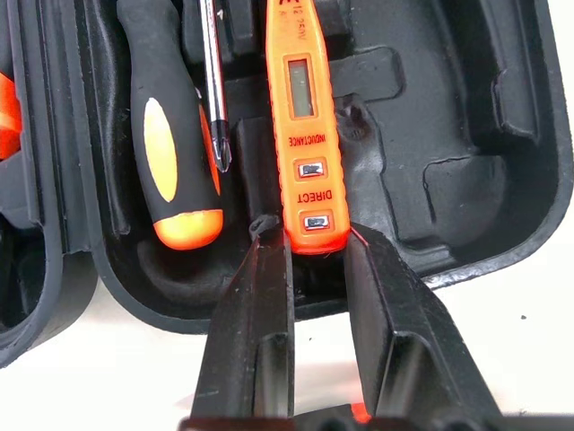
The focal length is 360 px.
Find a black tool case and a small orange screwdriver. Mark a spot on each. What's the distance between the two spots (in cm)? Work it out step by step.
Black tool case: pixel (449, 94), depth ≈ 11.9 cm
Small orange screwdriver: pixel (170, 127), depth ≈ 10.1 cm
Difference across the image ≈ 9.0 cm
Depth difference = 11.9 - 10.1 = 1.8 cm
Straight-line distance = √(difference across the image² + depth difference²) = √(9.0² + 1.8²) = 9.2 cm
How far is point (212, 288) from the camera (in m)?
0.108
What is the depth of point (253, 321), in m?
0.061
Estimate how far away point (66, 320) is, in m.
0.110
